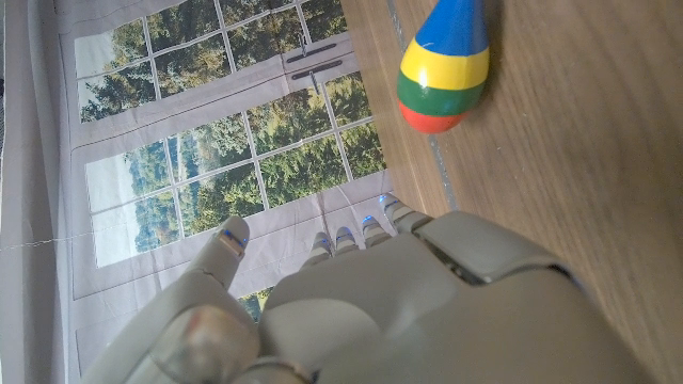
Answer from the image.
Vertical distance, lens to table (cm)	12
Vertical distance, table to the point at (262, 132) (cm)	25
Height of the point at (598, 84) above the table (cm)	0
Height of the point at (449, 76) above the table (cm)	4
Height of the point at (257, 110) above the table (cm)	26
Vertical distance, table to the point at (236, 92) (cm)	30
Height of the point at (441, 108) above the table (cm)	4
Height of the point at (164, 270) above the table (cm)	53
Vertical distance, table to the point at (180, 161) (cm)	46
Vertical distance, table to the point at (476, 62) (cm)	2
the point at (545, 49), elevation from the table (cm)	0
